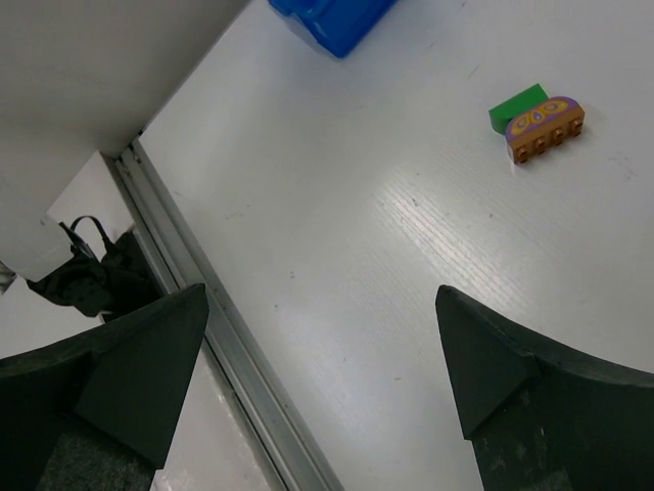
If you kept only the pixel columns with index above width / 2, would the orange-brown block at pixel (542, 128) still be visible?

yes

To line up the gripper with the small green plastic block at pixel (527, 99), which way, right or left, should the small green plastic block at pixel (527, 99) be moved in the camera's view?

left

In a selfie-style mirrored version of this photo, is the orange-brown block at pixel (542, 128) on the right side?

no

